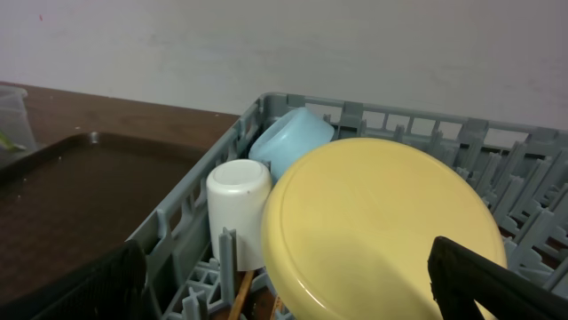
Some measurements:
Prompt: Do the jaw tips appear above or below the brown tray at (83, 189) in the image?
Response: below

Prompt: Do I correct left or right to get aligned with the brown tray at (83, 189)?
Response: left

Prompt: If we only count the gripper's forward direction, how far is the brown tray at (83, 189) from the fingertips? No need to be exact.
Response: 0.26 meters

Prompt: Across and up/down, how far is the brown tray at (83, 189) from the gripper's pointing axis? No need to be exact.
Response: left 0.27 meters; down 0.13 meters

